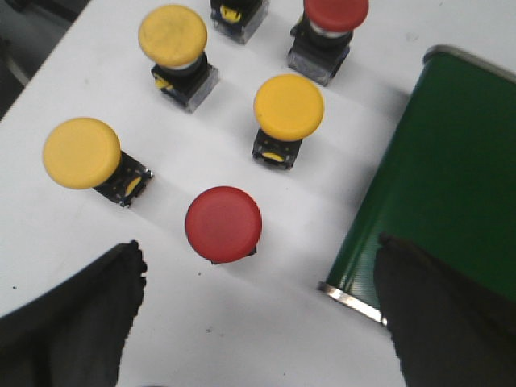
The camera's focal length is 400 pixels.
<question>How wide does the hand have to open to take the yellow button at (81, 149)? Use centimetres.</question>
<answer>3.8 cm.</answer>
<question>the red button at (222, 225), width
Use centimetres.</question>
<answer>3.8 cm.</answer>
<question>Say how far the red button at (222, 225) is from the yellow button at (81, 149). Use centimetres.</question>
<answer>8.2 cm.</answer>
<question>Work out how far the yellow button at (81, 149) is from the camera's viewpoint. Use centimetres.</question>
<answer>20.4 cm.</answer>
